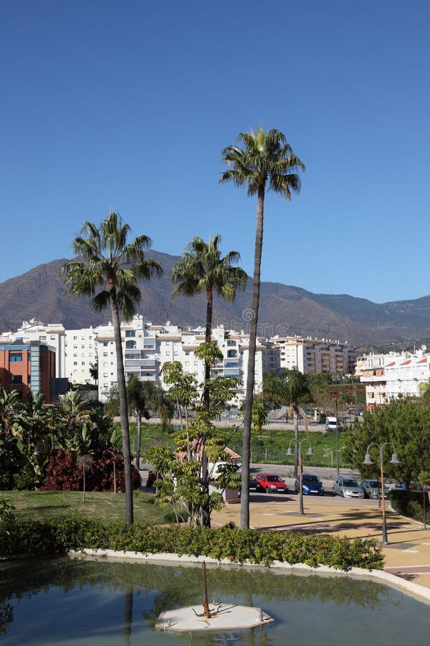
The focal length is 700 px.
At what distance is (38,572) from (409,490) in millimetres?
22562

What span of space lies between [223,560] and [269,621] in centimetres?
655

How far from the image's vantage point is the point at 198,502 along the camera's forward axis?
87.3 feet

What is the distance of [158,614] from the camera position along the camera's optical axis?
60.4 feet

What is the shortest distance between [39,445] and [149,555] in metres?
16.7

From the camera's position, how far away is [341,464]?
7806 cm

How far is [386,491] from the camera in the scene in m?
49.5

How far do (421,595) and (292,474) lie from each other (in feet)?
151

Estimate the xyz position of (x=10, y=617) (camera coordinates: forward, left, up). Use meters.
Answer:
(18.25, 5.33, -7.66)

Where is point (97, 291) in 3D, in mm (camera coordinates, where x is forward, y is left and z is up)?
(29656, 4988, 1319)

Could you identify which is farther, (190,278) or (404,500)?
(404,500)

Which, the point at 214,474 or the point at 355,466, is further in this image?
the point at 214,474

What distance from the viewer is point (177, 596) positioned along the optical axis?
20016 mm

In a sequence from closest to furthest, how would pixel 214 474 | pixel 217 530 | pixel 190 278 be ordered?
pixel 217 530 → pixel 190 278 → pixel 214 474

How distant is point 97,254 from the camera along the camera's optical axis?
28453 mm

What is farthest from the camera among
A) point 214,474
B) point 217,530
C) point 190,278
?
point 214,474

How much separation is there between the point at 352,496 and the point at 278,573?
27256 millimetres

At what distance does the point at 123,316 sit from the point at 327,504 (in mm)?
21649

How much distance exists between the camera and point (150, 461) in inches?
1067

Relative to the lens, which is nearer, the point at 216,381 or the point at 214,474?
the point at 216,381

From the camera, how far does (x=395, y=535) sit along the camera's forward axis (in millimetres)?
30547

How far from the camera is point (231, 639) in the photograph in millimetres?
16281

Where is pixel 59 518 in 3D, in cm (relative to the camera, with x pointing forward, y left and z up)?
(2850, 634, -794)
